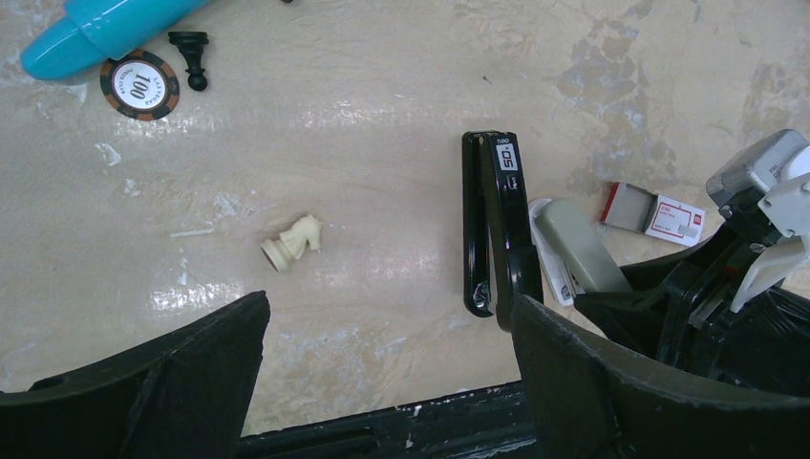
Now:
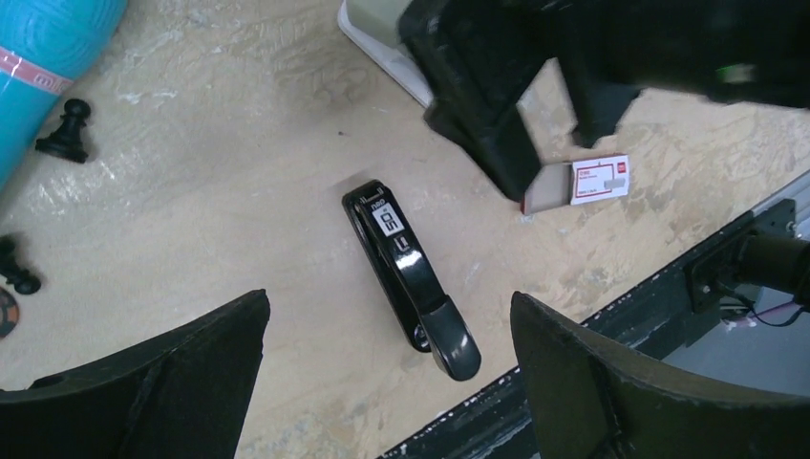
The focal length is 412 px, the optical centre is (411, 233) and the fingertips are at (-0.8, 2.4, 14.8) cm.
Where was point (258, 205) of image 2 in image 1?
[397, 106]
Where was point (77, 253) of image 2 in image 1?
[244, 76]
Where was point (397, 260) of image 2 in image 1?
[502, 194]
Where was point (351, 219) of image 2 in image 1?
[466, 154]
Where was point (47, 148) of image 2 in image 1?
out of view
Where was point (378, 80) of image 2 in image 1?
[529, 49]
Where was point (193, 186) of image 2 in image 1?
[355, 65]
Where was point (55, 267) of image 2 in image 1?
[222, 79]
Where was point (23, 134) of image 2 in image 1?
out of view
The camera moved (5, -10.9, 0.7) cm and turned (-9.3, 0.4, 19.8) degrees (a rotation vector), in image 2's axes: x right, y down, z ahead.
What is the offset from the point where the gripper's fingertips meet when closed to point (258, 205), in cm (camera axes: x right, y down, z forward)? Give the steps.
Same point in image 1: (397, 106)
Lens distortion: small
With the camera's turn undone = (397, 106) rotated by (9.3, -0.4, -19.8) degrees = (336, 43)
Shift in y = 43 - 205 = -162 px
Pixels from centre = 43 - 233 = -190 px
Depth = (focal length × move down - pixels from centre × move ahead) / shift = (412 × (-10.9) - (-190) × 0.7) / (-162) = (-4490.8 - (-133)) / (-162) = -4357.8 / (-162) = 26.9 cm
Right of the camera = (x - centre x) × depth / focal length = (258 - 411) × 26.9 / 412 = -10.0 cm
Down from the camera = (y - centre y) × depth / focal length = (205 - 233) × 26.9 / 412 = -1.8 cm
From the fingertips = (right, down, depth) - fingertips = (-10.0, -1.8, 26.9) - (-0.8, 2.4, 14.8) = (-9.2, -4.2, 12.1) cm
If I closed now, would that point be between the fingertips? no
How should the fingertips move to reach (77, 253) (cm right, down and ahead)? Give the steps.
Same point in image 1: (244, 76)
Lens distortion: small
With the camera's turn undone = (244, 76) rotated by (9.3, -0.4, -19.8) degrees = (171, 68)
Shift in y = 68 - 253 = -185 px
Pixels from centre = 68 - 233 = -165 px
Depth = (focal length × move down - pixels from centre × move ahead) / shift = (412 × (-10.9) - (-165) × 0.7) / (-185) = (-4490.8 - (-115.5)) / (-185) = -4375.3 / (-185) = 23.7 cm
Right of the camera ≈ -19.5 cm
Down from the camera ≈ 1.2 cm
From the fingertips = (right, down, depth) - fingertips = (-19.5, 1.2, 23.7) - (-0.8, 2.4, 14.8) = (-18.7, -1.2, 8.9) cm
If I closed now, would that point be between the fingertips? no
